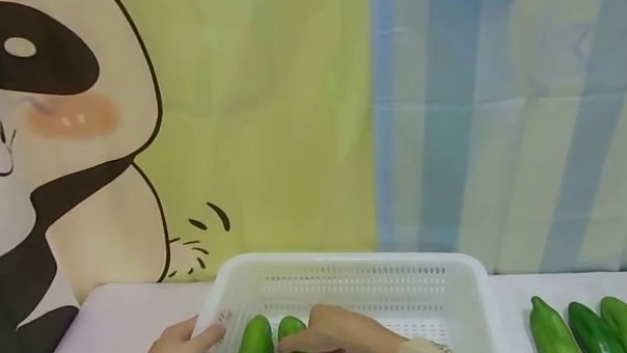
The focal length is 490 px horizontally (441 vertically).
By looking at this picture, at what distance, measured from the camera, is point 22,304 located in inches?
24.08

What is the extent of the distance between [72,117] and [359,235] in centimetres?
41.4

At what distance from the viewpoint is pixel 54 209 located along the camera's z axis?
26.89 inches

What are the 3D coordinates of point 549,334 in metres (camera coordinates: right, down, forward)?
(0.300, 0.221, 0.615)

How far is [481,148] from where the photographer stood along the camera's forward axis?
59.0 centimetres

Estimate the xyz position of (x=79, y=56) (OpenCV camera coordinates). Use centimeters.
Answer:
(-26.9, -15.5, 57.1)

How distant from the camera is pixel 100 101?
60.5 cm

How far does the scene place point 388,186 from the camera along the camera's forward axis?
0.64 m

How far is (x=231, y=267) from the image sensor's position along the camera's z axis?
659 millimetres

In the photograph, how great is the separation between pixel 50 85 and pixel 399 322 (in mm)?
555

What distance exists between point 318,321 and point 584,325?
1.152 ft

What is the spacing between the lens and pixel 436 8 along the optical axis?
1.590 ft

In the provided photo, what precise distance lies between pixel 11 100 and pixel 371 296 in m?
0.52

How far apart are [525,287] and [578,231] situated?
4.93 inches

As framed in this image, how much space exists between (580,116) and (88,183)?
2.090 ft

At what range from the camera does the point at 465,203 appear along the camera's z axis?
2.116 ft

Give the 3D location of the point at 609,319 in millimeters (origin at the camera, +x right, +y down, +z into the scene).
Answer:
(392, 209, 632)

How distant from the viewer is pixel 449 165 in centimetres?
60.4
